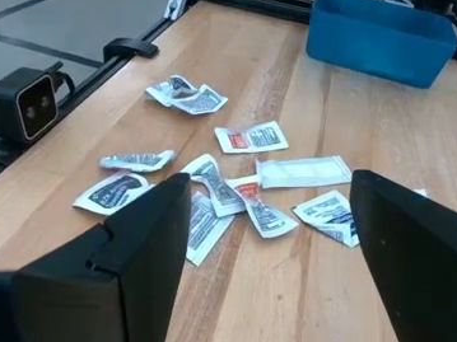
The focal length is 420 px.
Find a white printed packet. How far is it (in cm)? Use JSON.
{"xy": [124, 186], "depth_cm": 30.3}
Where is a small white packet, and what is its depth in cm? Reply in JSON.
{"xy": [262, 139], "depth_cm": 38.4}
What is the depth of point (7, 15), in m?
2.278
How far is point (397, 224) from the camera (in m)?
0.082
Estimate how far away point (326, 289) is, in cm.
26.1
